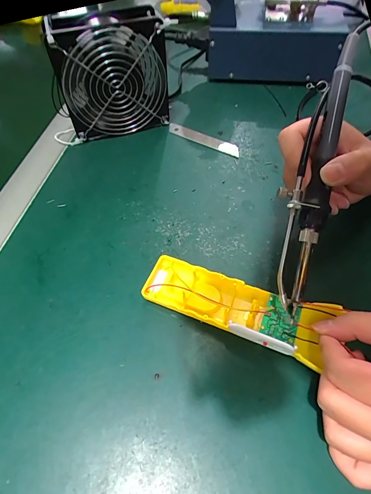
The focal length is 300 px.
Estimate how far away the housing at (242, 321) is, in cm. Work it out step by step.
Opposite edges: (147, 279), (321, 353)
Physical size across the view ≈ 15.5 cm
Size in pixels = √((321 - 147)² + (353 - 279)²) = 189 px
Depth = focal length × physical size / size in pixels = 300 × 15.5 / 189 = 24.6 cm
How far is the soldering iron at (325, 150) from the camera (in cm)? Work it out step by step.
Opposite edges: (351, 32), (292, 319)
Physical size across the view ≈ 21.4 cm
Size in pixels = √((351 - 292)² + (319 - 32)²) = 293 px
Depth = focal length × physical size / size in pixels = 300 × 21.4 / 293 = 21.9 cm
